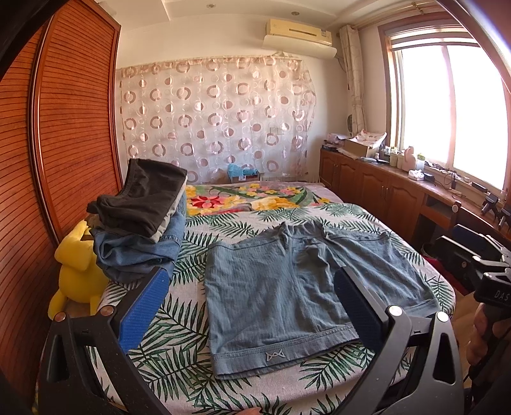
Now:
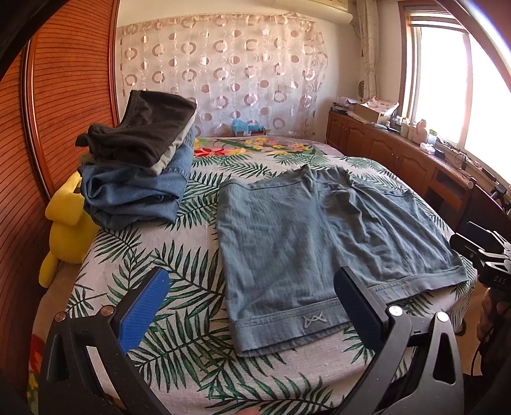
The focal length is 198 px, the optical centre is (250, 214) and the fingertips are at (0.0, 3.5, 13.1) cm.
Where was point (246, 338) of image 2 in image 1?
[221, 366]
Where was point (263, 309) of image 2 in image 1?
[235, 347]
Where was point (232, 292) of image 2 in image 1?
[214, 334]
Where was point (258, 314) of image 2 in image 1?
[231, 350]
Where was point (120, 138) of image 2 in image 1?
[125, 212]
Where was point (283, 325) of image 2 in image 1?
[249, 358]
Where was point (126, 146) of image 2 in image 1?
[130, 219]
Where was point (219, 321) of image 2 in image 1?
[204, 355]
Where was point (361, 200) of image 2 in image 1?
[330, 252]
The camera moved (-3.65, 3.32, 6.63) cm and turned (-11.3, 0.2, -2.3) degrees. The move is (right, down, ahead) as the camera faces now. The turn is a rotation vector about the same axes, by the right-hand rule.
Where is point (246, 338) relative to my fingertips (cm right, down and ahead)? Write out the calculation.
In image 1: (221, 366)
Lens distortion: too large to triangulate
Estimated depth ≈ 13.8 cm
Right of the camera ≈ -0.3 cm
Down from the camera ≈ 10.2 cm
From the fingertips = (right, down, depth) − fingertips = (-0.3, 10.2, 13.8) − (0.0, 3.5, 13.1) = (-0.3, 6.7, 0.7) cm
Is that point where the fingertips would close? no
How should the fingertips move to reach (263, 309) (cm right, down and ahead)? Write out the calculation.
In image 1: (235, 347)
Lens distortion: too large to triangulate
Estimated depth ≈ 16.6 cm
Right of the camera ≈ 1.2 cm
Down from the camera ≈ 8.7 cm
From the fingertips = (right, down, depth) − fingertips = (1.2, 8.7, 16.6) − (0.0, 3.5, 13.1) = (1.2, 5.2, 3.5) cm
Is that point where the fingertips would close? no
